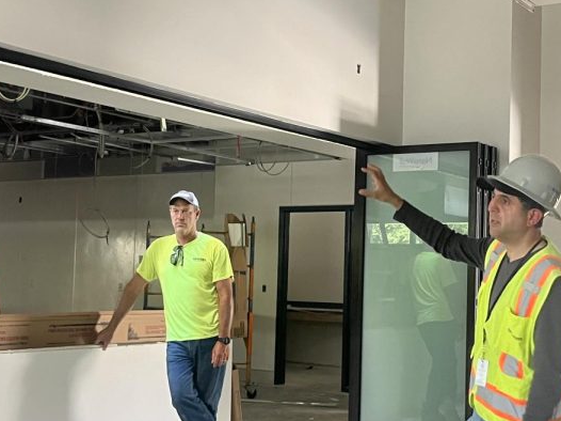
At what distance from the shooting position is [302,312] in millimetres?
10688

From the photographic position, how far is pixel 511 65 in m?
5.92

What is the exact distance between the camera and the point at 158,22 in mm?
4296

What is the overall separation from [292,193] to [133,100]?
19.9 ft

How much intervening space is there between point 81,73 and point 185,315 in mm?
1389

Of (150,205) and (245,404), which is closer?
(245,404)

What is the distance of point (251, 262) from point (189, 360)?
496cm

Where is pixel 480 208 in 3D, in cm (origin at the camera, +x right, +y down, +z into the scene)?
(128, -1, 577)

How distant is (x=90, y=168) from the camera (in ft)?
36.3

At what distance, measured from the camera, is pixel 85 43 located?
3954mm

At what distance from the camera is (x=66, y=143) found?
34.0 ft

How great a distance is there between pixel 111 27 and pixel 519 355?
7.89 feet

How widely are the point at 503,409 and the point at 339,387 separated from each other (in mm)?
7139

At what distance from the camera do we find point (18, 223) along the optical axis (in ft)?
37.6

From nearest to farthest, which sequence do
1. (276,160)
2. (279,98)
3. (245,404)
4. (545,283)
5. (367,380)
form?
(545,283) < (279,98) < (367,380) < (245,404) < (276,160)

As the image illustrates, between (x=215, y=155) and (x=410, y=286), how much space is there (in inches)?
182

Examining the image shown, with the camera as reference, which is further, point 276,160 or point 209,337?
point 276,160

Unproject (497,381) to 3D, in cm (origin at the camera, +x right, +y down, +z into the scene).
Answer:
(63, 50, 263)

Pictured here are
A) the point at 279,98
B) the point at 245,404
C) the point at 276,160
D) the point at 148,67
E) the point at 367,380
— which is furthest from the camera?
the point at 276,160

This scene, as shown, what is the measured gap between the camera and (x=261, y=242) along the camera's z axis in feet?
35.9

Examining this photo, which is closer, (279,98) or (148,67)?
(148,67)

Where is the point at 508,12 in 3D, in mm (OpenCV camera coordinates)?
(1484, -1288, 5890)

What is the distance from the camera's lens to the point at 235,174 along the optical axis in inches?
441
